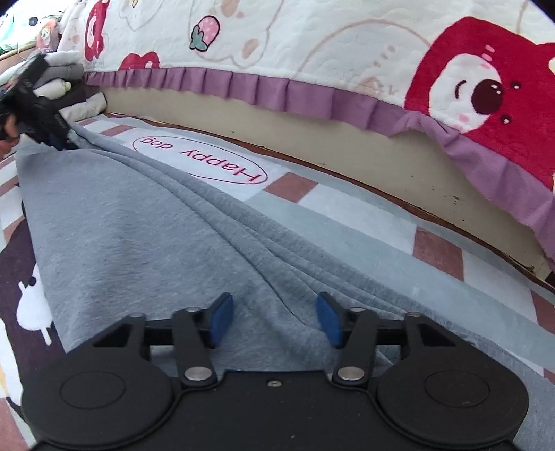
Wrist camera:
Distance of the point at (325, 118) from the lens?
29.3 cm
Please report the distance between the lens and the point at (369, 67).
24.3 cm
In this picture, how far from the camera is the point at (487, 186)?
17.5 cm
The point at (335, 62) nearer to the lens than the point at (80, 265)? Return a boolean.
false
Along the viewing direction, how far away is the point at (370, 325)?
8.2 cm
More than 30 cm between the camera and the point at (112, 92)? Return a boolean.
true
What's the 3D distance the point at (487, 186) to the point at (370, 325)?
20.3 cm
